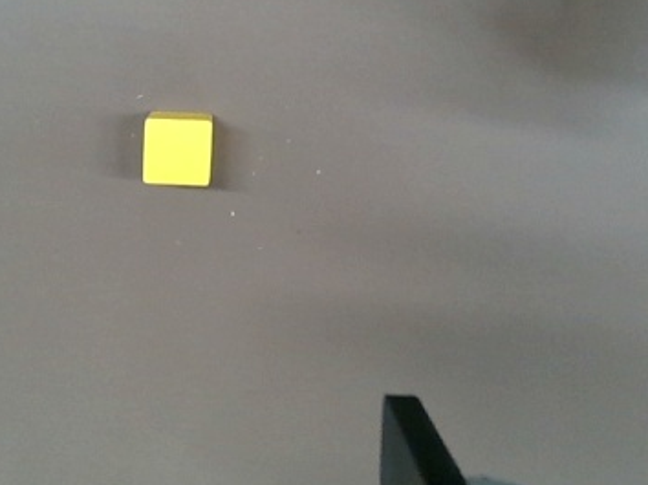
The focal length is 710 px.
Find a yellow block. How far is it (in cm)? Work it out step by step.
Location: (176, 138)
Edges: (177, 112), (177, 183)
Apparent size = 183 - 112 = 71 px
True size ≈ 5.3 cm
Depth = focal length × true size / apparent size = 710 × 5.3 / 71 = 53.0 cm
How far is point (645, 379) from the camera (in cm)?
60.1
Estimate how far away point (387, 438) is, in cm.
14.2
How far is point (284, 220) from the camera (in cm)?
58.2
